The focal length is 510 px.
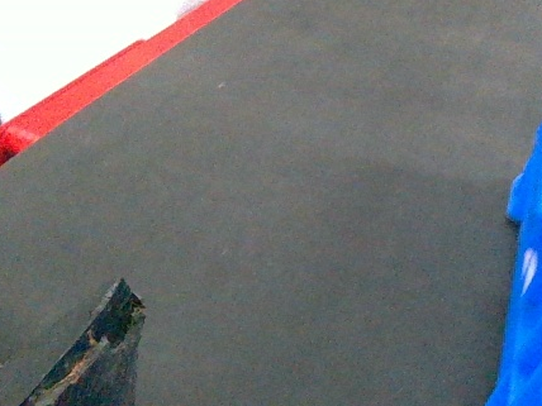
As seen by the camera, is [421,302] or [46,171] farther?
[46,171]

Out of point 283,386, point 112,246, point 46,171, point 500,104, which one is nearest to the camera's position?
point 283,386

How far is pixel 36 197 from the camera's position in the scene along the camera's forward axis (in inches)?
18.31

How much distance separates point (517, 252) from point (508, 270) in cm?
2.1

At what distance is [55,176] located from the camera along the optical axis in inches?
19.12

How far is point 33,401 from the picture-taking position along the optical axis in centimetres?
7.3

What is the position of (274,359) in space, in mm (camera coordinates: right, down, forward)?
(3, 105, 348)

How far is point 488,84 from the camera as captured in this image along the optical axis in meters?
0.607

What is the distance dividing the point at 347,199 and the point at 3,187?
1.015 feet

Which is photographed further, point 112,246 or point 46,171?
point 46,171

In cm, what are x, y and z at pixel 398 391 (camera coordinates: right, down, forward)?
(8.2, 12.2, 32.9)

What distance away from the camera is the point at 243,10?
2.456 feet

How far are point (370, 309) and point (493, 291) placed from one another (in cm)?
9.7

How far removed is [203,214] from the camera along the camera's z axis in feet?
1.463

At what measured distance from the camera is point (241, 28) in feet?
2.322

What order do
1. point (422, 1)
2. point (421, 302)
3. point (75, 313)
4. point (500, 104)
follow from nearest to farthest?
point (75, 313) → point (421, 302) → point (500, 104) → point (422, 1)

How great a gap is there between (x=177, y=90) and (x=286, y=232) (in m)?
0.253

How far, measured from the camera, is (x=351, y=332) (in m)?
0.361

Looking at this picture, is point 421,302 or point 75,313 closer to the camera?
point 75,313

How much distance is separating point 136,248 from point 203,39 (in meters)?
0.363

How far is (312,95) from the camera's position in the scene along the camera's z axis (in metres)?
0.585

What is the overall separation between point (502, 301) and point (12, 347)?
1.159 feet

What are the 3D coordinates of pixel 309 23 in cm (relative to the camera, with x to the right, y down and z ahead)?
(5.5, -25.8, 72.1)
